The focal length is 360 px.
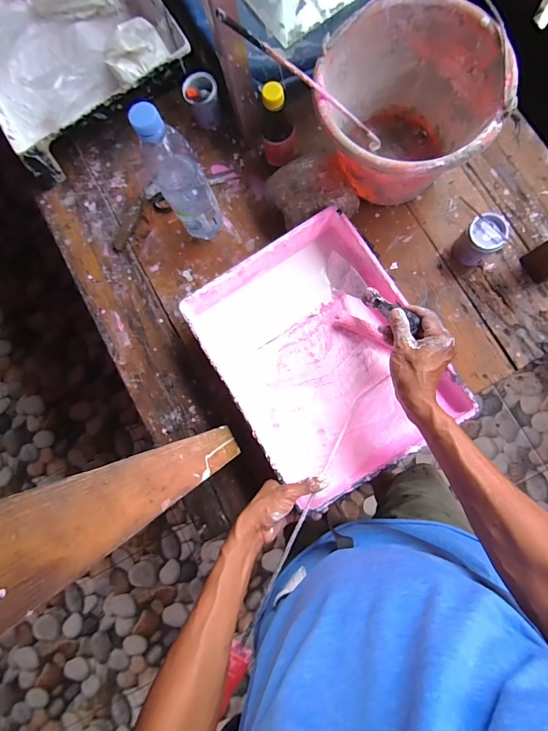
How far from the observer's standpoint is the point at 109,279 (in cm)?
64.9

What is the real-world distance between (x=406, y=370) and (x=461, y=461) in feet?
0.353

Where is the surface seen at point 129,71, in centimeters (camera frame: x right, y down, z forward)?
(-24.8, -50.6, 61.7)

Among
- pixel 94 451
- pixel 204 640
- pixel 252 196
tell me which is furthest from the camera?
pixel 94 451

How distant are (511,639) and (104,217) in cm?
79.4

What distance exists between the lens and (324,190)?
1.759 ft

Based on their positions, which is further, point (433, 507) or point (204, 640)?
point (433, 507)

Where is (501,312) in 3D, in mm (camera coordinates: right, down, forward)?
(361, -84, 568)

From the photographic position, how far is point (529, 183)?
57.7 centimetres

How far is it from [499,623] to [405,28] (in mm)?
705

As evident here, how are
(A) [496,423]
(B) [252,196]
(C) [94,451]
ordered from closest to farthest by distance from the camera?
(B) [252,196]
(A) [496,423]
(C) [94,451]

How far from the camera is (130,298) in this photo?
64.0cm

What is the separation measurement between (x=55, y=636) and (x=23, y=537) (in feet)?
5.491

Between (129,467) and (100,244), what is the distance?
54.5 cm

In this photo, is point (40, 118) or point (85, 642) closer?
point (40, 118)

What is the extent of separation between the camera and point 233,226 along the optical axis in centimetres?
63.1

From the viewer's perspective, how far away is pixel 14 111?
65.1 centimetres

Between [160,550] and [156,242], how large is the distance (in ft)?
3.786

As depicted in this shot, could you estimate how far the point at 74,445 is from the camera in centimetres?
142.6

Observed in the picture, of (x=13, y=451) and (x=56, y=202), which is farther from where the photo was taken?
(x=13, y=451)

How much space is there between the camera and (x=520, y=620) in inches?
12.27

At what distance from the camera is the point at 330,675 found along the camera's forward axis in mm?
265

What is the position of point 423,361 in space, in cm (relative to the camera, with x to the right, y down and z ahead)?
(16.6, -0.4, 40.0)
